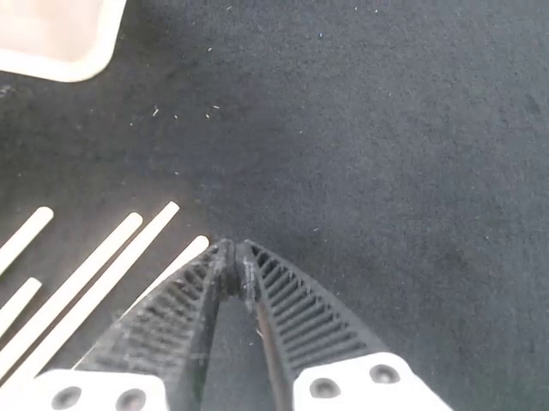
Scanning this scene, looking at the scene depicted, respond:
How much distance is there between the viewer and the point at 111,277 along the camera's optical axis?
5.75 inches

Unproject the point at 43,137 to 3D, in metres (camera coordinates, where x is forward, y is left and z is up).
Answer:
(0.156, 0.090, 0.025)

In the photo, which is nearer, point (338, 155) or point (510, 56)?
point (338, 155)

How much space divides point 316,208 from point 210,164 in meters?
0.049

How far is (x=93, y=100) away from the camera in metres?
0.163

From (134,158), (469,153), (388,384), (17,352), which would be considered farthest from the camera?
(469,153)

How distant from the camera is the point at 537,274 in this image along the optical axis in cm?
17.8

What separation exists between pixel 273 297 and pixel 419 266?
0.089 m

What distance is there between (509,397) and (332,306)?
0.383 feet

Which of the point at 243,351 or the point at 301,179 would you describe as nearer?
the point at 243,351

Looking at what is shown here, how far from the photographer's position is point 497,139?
193mm

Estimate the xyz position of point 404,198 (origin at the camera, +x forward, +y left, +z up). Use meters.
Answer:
(0.176, -0.061, 0.001)

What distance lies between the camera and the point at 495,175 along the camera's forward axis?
0.187 meters

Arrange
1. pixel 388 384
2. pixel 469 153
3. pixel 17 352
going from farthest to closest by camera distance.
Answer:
1. pixel 469 153
2. pixel 17 352
3. pixel 388 384

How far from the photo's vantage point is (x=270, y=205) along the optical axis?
6.48 inches

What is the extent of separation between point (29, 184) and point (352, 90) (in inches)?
5.69

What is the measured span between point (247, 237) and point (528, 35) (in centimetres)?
19.4

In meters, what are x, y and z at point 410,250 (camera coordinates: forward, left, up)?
(0.170, -0.062, -0.022)

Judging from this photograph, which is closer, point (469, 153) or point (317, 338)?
point (317, 338)

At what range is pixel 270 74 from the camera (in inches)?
7.12

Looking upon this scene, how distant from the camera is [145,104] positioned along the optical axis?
16.7cm

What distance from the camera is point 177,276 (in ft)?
0.368
